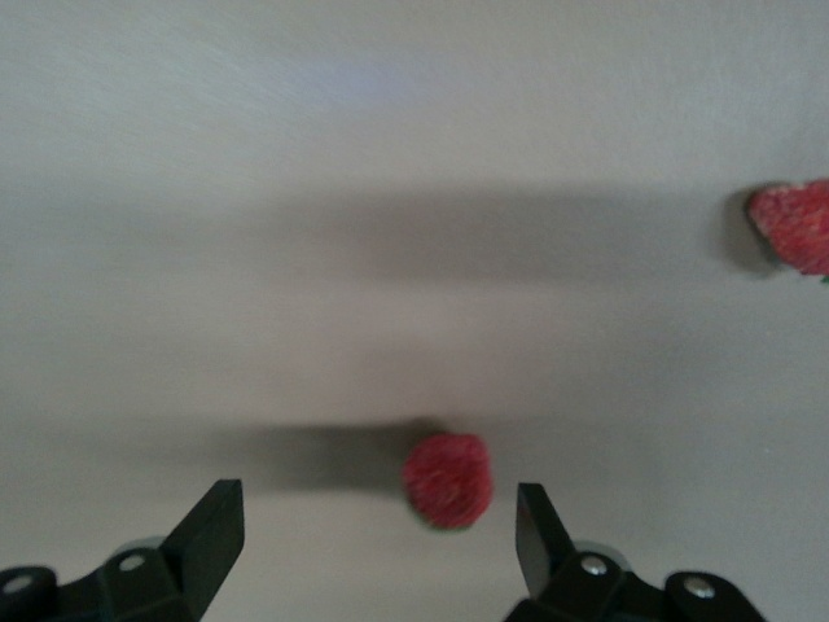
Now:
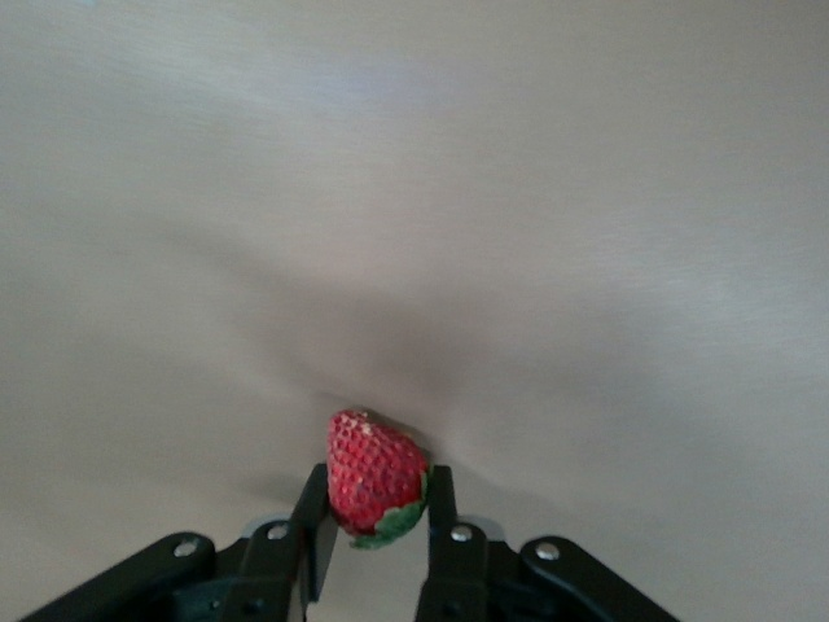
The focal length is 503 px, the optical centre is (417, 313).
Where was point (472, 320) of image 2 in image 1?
[758, 80]
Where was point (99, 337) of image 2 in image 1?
[431, 237]
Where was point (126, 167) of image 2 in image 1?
[410, 67]
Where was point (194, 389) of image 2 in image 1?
[527, 250]
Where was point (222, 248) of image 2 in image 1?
[516, 107]
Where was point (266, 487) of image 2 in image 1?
[610, 313]
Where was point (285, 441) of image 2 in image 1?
[617, 264]
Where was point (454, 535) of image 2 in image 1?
on the gripper
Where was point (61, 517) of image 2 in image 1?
[446, 408]
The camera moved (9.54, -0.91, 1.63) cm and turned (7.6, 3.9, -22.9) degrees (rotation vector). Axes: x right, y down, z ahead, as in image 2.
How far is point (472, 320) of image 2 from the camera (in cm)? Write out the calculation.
Same point in image 1: (758, 80)
Lens distortion: small
Without the rotation = (758, 80) rotated by (-7.6, -3.9, 22.9) degrees = (746, 294)
Shift in x = 746 - 472 = 274 px
Pixels from centre = 746 - 417 = 329 px
Depth = (focal length × move right - pixels from centre × move ahead) / shift = (503 × 9.54 - 329 × 1.63) / 274 = (4798.62 - 536.27) / 274 = 4262.35 / 274 = 15.6 cm
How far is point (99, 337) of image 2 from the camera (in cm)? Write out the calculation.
Same point in image 1: (431, 237)
Lens distortion: small
Without the rotation = (431, 237) rotated by (-7.6, -3.9, 22.9) degrees = (413, 307)
Shift in x = 413 - 99 = 314 px
Pixels from centre = 413 - 417 = -4 px
Depth = (focal length × move right - pixels from centre × move ahead) / shift = (503 × 9.54 - (-4) × 1.63) / 314 = (4798.62 - (-6.52)) / 314 = 4805.14 / 314 = 15.3 cm
